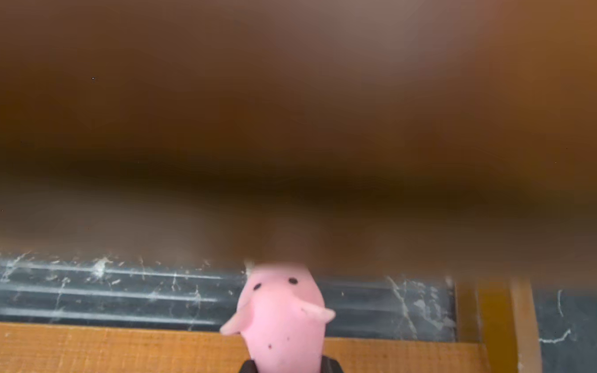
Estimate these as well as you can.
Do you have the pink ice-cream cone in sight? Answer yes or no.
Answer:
no
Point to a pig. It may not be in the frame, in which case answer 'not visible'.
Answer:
(279, 327)
